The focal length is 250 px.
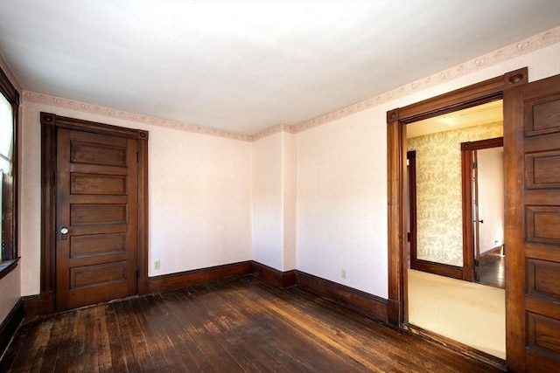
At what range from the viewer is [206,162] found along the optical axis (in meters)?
4.20

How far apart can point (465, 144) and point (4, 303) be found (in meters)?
6.32

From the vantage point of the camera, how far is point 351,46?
77.7 inches

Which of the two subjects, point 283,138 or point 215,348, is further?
point 283,138

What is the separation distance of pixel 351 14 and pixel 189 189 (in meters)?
3.27

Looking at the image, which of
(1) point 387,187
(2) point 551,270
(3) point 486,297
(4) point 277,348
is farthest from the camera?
(3) point 486,297

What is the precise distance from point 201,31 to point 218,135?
261cm

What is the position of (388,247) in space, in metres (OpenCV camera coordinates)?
(1.20, 0.68, 2.78)

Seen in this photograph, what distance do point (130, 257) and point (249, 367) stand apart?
239cm

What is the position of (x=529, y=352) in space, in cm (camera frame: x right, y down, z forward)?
(185, 123, 185)

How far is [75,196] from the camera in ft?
10.3

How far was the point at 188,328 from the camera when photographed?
8.73 ft

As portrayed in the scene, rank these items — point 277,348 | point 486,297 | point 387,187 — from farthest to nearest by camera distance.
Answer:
1. point 486,297
2. point 387,187
3. point 277,348

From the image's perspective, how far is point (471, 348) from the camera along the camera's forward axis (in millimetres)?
2229

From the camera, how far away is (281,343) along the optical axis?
236cm

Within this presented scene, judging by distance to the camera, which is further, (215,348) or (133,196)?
(133,196)

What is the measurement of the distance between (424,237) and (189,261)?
14.0 ft

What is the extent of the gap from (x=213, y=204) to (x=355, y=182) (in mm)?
2382

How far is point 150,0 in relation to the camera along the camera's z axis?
4.89 ft

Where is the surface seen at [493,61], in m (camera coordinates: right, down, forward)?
(1.76, -1.04, 2.07)

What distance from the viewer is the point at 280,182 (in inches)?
157

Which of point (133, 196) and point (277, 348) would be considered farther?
point (133, 196)

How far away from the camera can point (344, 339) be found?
7.94ft
